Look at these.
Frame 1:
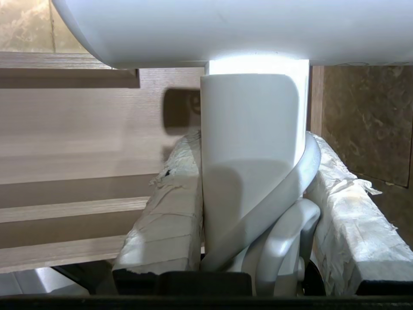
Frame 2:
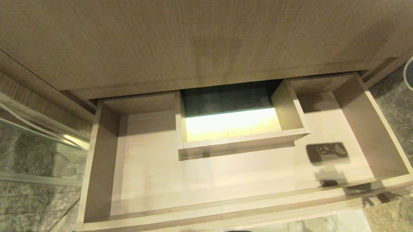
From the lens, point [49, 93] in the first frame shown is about 452 mm away.
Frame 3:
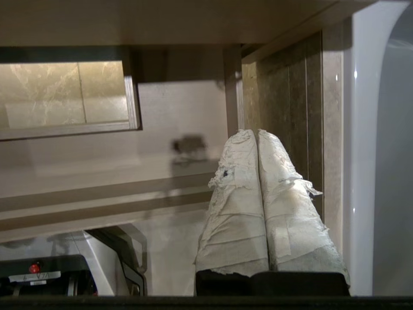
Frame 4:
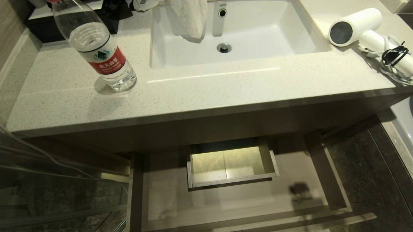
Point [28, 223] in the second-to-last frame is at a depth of 647 mm.
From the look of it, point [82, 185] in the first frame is 440 mm from the camera.
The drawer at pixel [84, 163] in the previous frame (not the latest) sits 796 mm from the camera.
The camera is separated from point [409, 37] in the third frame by 867 mm.
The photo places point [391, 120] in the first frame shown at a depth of 394 mm.
